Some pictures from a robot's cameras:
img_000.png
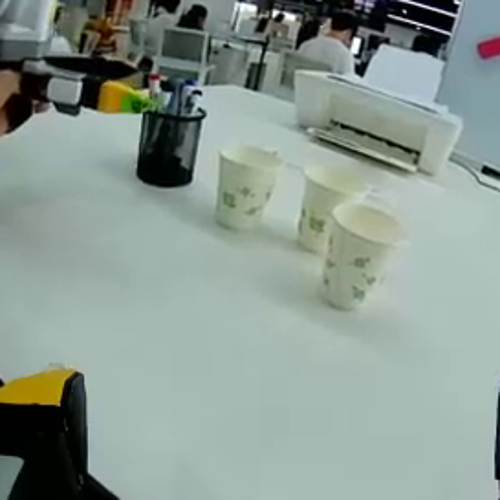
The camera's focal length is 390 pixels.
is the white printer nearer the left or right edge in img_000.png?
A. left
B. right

B.

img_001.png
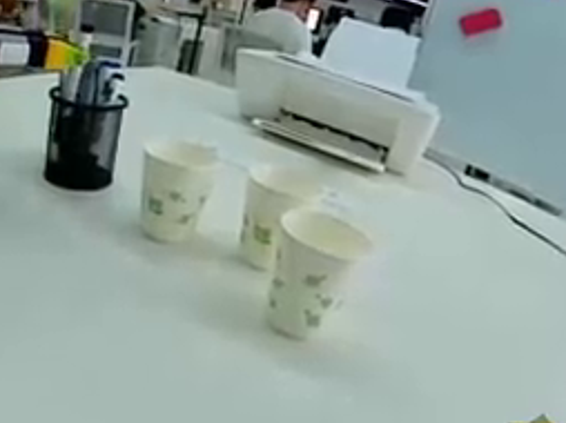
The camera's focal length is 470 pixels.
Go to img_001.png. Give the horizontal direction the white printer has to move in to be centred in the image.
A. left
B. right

A.

